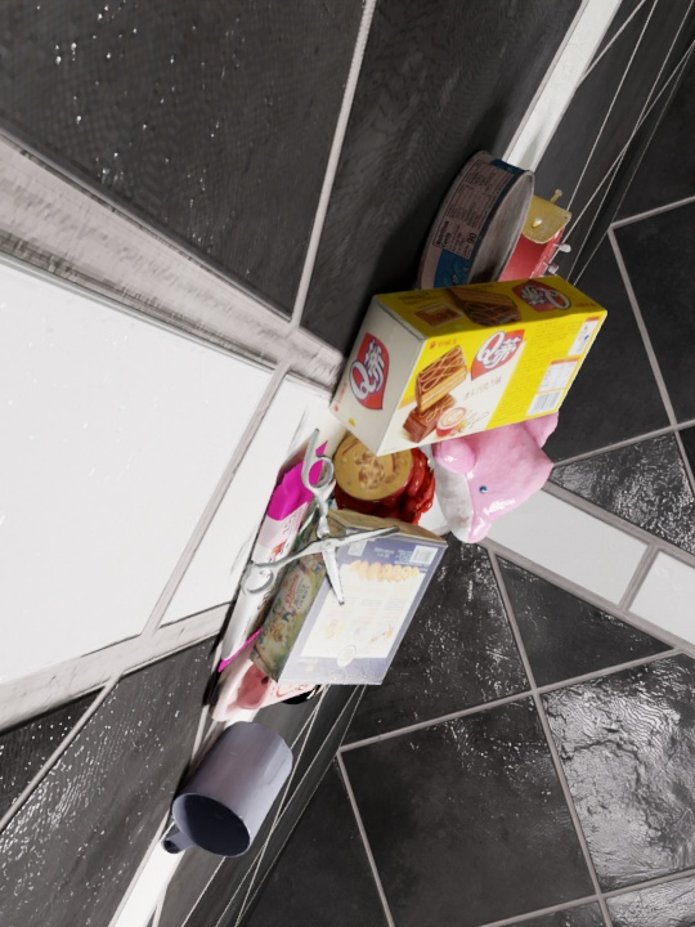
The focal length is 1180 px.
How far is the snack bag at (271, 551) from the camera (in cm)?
92.6
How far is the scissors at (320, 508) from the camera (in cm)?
88.7
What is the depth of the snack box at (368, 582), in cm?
99.6
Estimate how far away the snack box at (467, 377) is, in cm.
94.3
